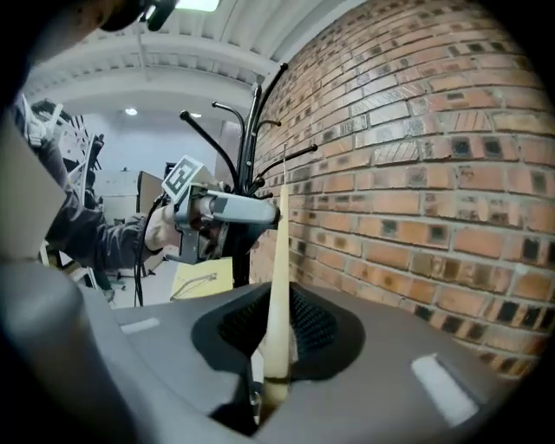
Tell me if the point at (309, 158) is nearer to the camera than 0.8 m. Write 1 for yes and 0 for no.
1
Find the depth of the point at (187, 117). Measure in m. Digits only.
0.203
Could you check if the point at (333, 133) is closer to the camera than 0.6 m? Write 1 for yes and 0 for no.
1
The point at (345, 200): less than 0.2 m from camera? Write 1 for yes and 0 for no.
0
